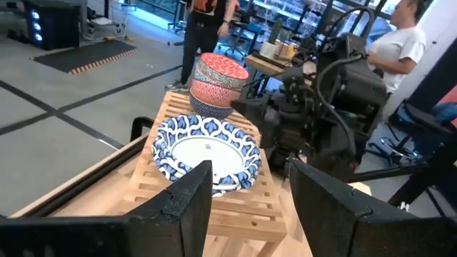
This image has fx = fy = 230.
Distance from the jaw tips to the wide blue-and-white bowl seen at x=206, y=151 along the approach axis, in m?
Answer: About 0.310 m along the axis.
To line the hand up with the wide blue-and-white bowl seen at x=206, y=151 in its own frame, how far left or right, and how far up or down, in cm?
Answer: Go 6.0 cm to the left and 13.5 cm down.
